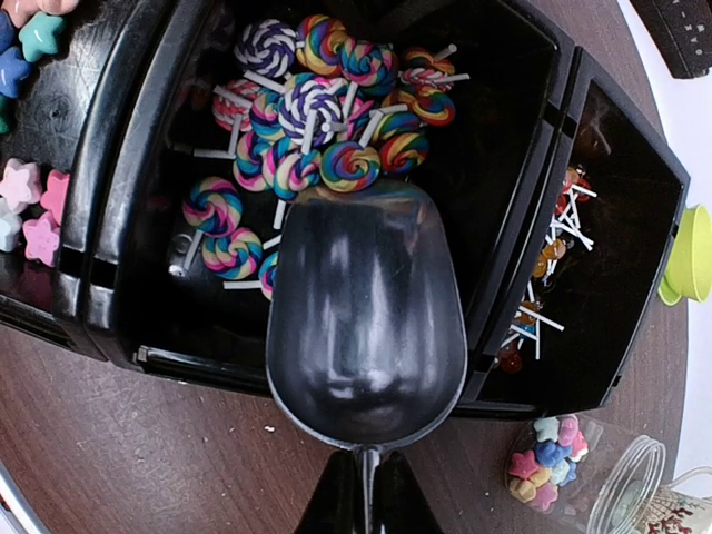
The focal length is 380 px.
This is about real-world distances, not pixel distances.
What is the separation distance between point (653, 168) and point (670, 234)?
0.038m

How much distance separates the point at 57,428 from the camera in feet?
0.435

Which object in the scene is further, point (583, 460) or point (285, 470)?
point (583, 460)

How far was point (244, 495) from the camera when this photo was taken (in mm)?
171

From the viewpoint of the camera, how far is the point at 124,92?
7.0cm

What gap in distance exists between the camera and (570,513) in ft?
0.635

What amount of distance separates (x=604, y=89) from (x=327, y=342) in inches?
5.51

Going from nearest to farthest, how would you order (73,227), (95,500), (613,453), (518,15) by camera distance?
(73,227) < (518,15) < (95,500) < (613,453)

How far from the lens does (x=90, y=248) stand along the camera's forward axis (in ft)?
0.244

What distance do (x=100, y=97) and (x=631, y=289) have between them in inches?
9.51

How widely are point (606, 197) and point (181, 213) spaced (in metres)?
0.230

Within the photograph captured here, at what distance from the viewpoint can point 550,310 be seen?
216 millimetres

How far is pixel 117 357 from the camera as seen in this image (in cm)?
9.6

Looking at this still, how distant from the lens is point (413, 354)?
4.30 inches

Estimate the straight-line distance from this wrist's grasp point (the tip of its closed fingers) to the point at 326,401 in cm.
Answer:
2.2

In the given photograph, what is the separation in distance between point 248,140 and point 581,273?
0.646 feet

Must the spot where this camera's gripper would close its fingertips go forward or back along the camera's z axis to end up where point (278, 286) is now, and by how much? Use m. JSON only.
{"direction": "forward", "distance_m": 0.032}

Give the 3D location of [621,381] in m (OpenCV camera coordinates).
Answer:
(0.270, 0.121, 0.316)

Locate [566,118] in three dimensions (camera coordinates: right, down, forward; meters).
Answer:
(0.071, -0.050, 0.110)

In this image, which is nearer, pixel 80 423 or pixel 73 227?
pixel 73 227

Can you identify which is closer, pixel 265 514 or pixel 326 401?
pixel 326 401

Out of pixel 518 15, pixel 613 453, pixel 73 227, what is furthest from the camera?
pixel 613 453

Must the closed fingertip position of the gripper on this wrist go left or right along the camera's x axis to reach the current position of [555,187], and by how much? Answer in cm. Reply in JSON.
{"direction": "right", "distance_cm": 6.5}

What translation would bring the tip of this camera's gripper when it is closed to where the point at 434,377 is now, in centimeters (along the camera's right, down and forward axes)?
(2.0, -2.1, 1.4)

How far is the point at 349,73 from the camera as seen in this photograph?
133 mm

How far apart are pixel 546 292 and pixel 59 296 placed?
0.793 feet

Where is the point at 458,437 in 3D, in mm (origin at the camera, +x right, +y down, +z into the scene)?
(64, 115, 227)
